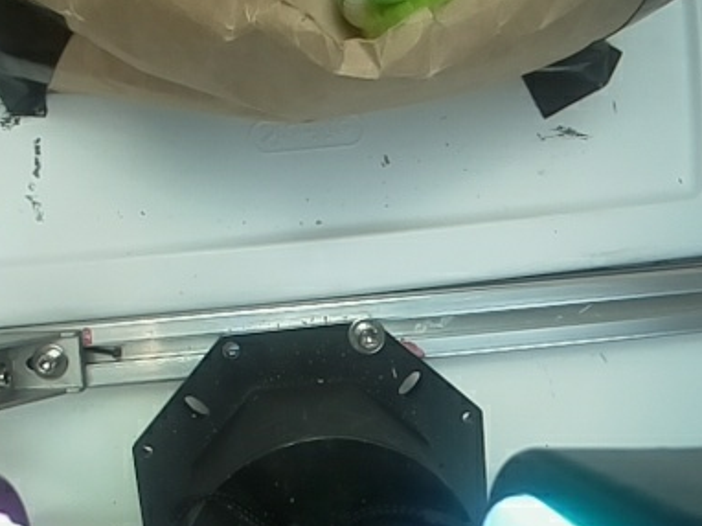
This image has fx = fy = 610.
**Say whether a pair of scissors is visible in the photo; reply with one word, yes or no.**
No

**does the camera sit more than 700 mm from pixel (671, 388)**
No

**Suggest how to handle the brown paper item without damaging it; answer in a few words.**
Grip it gently to avoid tearing.

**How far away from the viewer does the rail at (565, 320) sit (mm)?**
287

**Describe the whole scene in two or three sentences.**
A crumpled brown paper item with something bright green in it sits at the top of a white surface, with pieces of black material beside it. A metal rail runs across the view below it, with a black angular plate in front of the rail. A dark rounded object with a bright cyan glow is at the lower right.

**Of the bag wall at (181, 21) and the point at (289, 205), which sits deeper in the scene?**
point at (289, 205)

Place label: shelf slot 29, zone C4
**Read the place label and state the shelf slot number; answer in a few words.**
Shelf slot 29

